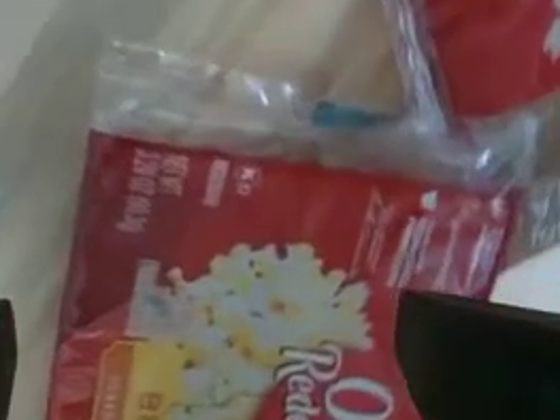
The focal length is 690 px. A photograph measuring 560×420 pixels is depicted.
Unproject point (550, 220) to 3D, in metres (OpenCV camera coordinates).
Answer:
(0.070, 0.003, 0.202)

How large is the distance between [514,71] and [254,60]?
0.07 metres

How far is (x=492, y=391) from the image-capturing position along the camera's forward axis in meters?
0.09

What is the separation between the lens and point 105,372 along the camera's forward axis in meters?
0.16

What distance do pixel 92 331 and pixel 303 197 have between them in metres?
0.06

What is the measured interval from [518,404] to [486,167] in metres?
0.11

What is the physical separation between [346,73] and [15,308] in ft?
0.31

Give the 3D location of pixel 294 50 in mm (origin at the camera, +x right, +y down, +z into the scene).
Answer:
(3, -36, 160)

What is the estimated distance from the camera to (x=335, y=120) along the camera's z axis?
169 mm

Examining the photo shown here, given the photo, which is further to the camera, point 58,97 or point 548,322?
point 58,97

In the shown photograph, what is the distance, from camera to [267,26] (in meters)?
0.16

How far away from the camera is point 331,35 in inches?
6.41

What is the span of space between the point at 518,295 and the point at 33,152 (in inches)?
5.66

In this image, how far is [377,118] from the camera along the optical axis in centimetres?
17.4

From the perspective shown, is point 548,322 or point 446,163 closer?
point 548,322

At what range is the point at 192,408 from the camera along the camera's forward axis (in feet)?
0.55

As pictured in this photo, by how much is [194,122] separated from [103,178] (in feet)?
0.08

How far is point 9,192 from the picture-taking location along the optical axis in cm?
14.5

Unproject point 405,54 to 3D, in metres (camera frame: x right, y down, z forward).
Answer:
(0.028, -0.037, 0.172)

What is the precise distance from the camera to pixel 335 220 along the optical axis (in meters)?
0.17

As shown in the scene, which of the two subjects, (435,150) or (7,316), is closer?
(7,316)
